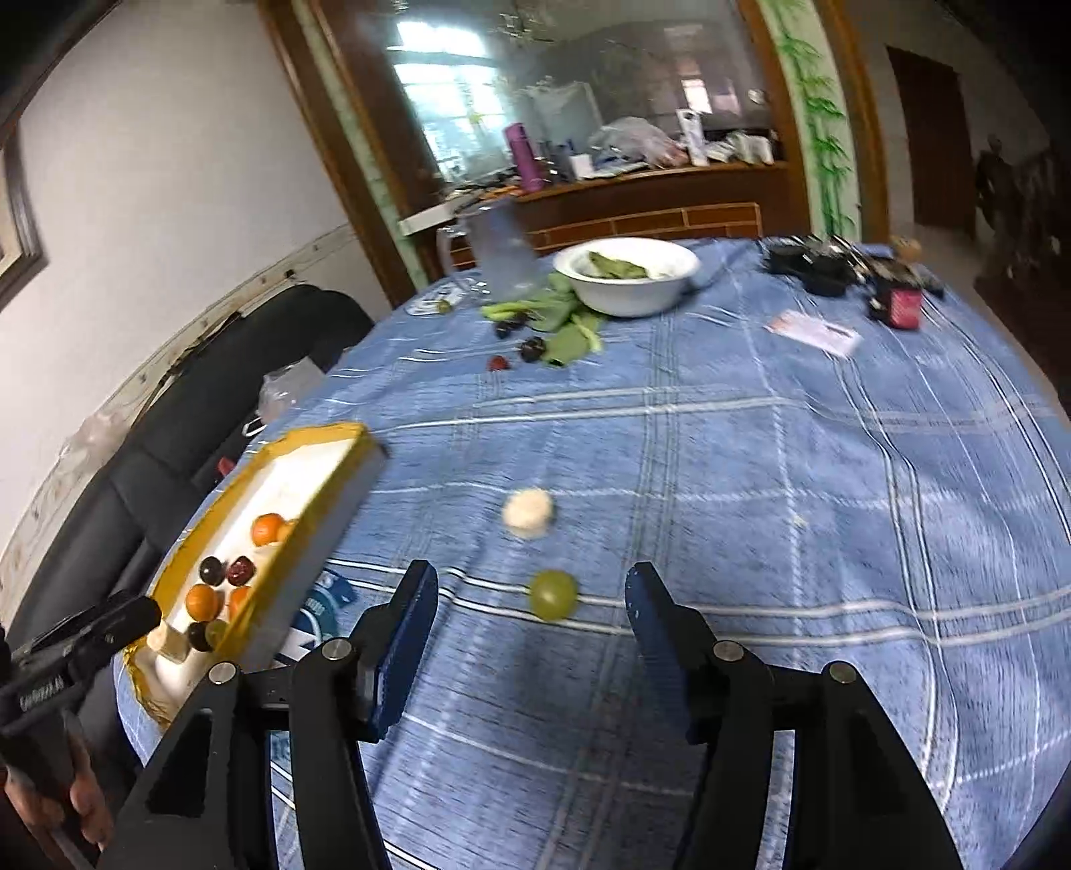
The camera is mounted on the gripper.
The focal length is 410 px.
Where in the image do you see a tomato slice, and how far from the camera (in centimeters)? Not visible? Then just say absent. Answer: absent
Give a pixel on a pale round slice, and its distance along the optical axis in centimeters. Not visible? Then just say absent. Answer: 529,512, 23cm
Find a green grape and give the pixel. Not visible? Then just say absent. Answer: 554,594
